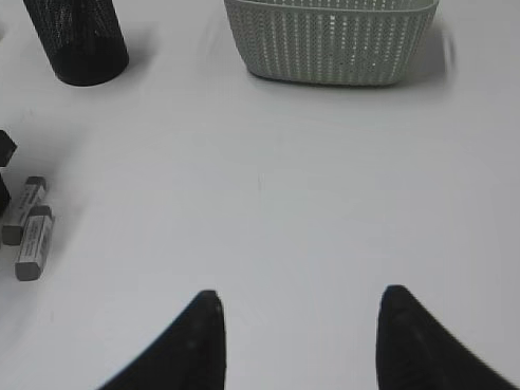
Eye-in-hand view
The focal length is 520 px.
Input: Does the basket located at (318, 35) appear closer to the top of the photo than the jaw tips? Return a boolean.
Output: true
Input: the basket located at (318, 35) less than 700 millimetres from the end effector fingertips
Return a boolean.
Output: true
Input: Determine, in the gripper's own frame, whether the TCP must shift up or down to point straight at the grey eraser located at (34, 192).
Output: down
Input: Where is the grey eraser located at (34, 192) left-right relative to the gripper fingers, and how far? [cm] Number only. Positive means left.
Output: +21.8
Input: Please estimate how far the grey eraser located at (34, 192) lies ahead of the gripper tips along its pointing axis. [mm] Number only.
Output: 310
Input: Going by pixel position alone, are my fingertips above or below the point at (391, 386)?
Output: above
